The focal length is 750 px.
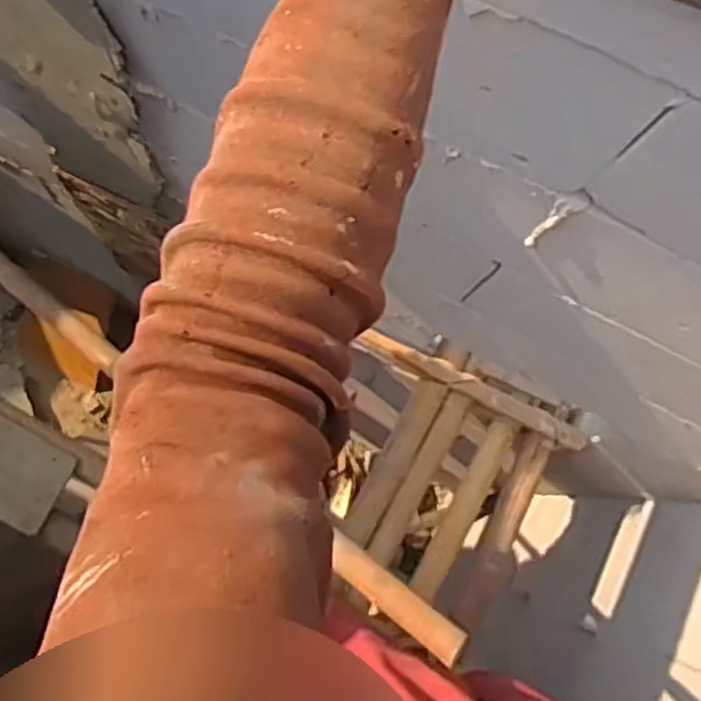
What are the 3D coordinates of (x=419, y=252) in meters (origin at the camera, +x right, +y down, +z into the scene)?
(0.114, -0.174, 1.309)

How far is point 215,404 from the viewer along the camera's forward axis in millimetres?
237

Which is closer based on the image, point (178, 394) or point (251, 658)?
point (251, 658)

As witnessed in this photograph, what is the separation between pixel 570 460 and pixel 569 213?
1448mm

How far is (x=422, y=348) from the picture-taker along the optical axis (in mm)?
1394

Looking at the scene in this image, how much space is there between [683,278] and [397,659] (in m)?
0.439

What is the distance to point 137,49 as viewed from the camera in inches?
31.65

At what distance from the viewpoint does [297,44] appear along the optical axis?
0.238 metres

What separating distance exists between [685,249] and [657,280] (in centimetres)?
8.1

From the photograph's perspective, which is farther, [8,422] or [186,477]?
[8,422]

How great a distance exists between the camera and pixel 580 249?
795mm

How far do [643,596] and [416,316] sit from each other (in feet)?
2.481

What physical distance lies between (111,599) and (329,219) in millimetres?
131

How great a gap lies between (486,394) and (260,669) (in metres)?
1.267

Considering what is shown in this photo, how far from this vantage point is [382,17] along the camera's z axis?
233 mm

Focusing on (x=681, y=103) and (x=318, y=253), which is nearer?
(x=318, y=253)

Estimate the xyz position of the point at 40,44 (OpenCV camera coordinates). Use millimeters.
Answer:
(-413, -407, 928)

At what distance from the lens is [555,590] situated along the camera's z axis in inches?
82.93

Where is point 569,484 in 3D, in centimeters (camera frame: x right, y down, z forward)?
(55.5, 33.2, 206.9)

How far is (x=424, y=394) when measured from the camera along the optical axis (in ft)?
4.761

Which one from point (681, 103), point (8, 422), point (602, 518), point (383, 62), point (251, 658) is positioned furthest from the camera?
point (602, 518)

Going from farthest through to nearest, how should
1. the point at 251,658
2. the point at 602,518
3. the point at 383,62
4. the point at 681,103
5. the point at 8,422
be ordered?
the point at 602,518 → the point at 8,422 → the point at 681,103 → the point at 383,62 → the point at 251,658

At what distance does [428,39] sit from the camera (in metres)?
0.247
